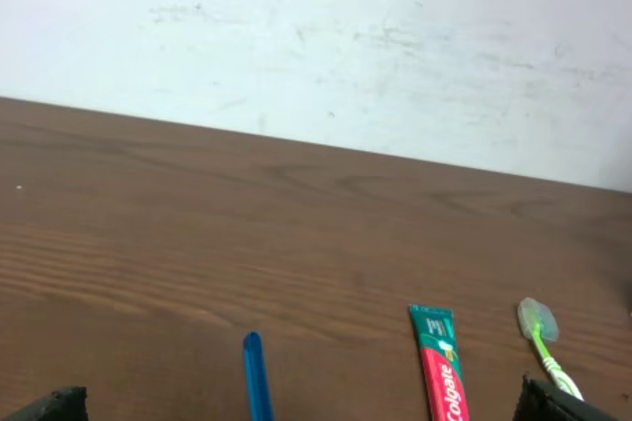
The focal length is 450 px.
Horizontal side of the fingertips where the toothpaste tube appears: right
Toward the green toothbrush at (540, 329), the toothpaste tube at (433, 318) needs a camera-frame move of 8.6 centimetres to the right, 1.0 centimetres down and 0.7 centimetres forward.
